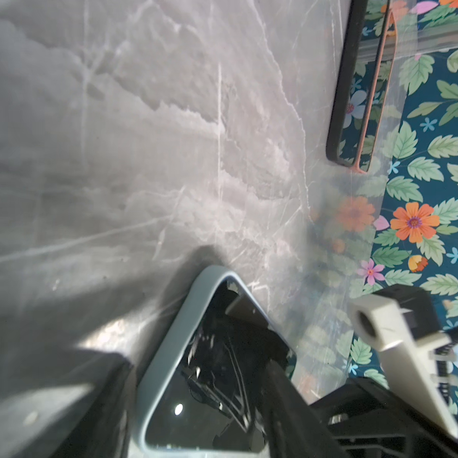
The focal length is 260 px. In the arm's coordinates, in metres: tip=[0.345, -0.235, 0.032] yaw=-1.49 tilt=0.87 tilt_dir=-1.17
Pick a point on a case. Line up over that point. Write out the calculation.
Case: at (166, 357)
Where the gripper would land: (183, 368)
Offset right in the image ≈ -0.004 m
Offset up in the image ≈ 0.004 m
Image right, in the arm's axes = (cos(yaw), sin(yaw)) = (cos(-1.49), sin(-1.49)) = (0.081, -0.997)
Image up, in the arm's axes = (-sin(yaw), cos(yaw)) = (0.997, 0.081)
Move = offset right · image right + offset up · image up = -0.004 · (0.081, -0.997) + 0.004 · (0.997, 0.081) = (0.004, 0.004) m
Target = tip + move = (0.345, -0.235) + (0.004, 0.004) = (0.349, -0.231) m
Length of the move = √(0.004² + 0.004²) = 0.006 m
Lined up already (within 0.02 m)? 0.006 < 0.02, so yes
